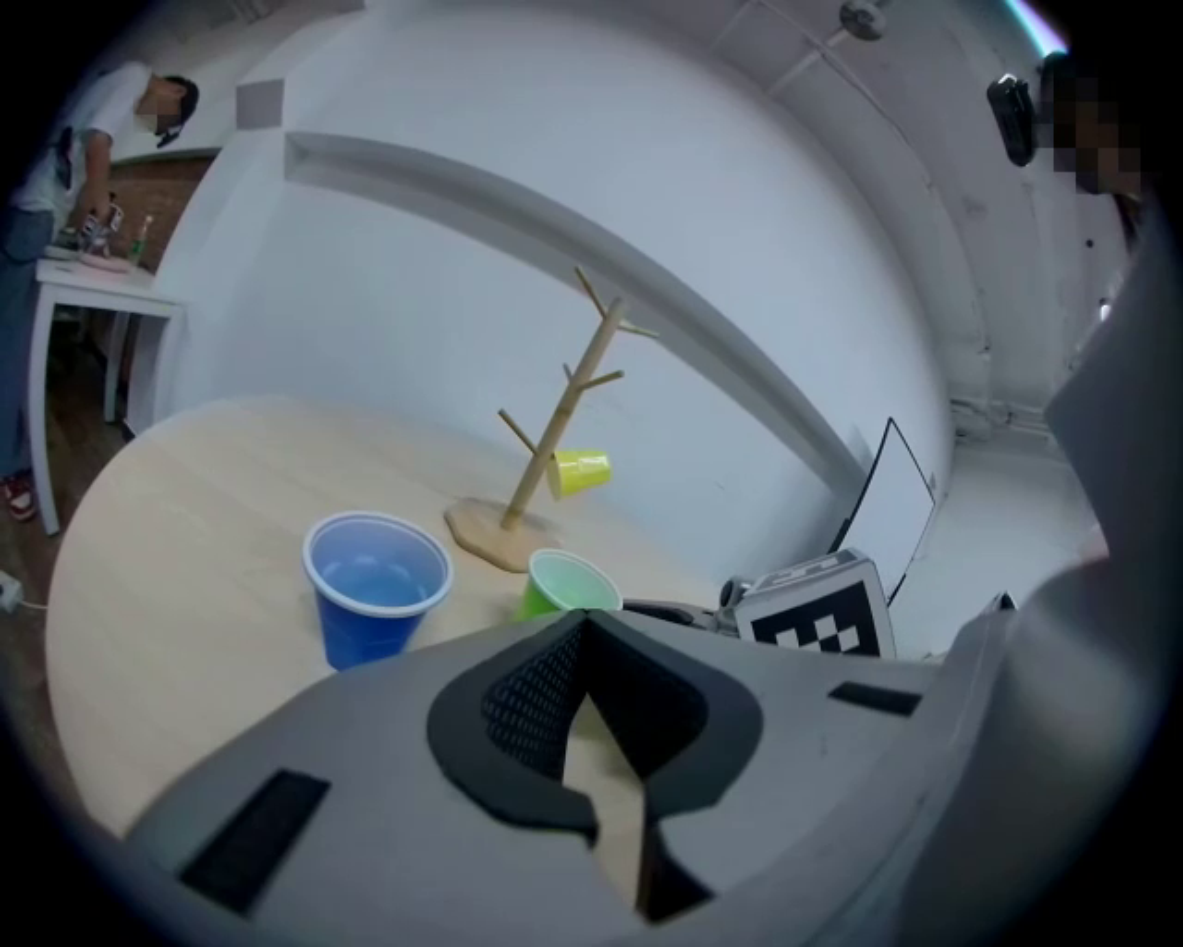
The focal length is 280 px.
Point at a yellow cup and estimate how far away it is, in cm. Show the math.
Position in the image: (573, 472)
Endpoints: (548, 475), (610, 475)
Span in the image = 610 - 548 = 62 px
True span ≈ 8.5 cm
Distance = focal length * true span / span in the image = 280 * 8.5 / 62 = 38.4 cm
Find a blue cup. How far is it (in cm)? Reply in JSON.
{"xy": [379, 574], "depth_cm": 13.8}
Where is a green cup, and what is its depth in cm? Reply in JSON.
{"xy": [561, 583], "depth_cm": 21.6}
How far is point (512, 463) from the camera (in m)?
0.758
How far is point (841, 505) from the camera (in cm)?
140.6
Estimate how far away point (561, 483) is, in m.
0.348
